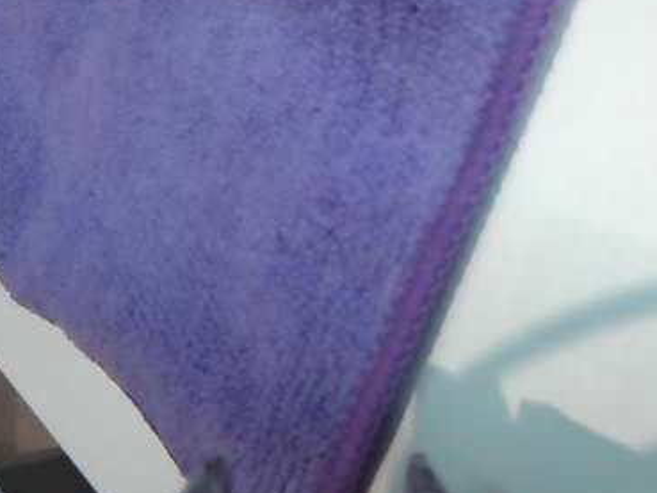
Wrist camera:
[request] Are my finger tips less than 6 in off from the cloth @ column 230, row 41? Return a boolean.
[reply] True
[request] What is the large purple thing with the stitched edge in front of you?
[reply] A fuzzy cloth
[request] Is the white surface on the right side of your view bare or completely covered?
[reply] Mostly bare, with shadows
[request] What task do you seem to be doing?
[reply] I seem to be handling a cloth on a white surface, perhaps to fold it or wipe with it.
